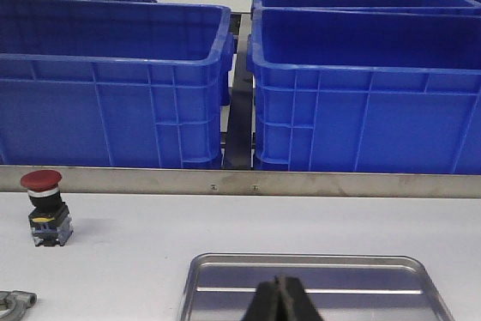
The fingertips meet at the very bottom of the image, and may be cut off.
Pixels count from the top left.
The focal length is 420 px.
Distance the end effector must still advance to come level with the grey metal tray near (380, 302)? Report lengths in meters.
0.240 meters.
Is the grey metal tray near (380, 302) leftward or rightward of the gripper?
Right.
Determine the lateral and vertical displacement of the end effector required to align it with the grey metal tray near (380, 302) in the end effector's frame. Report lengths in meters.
0.097 meters right, 0.161 meters down.
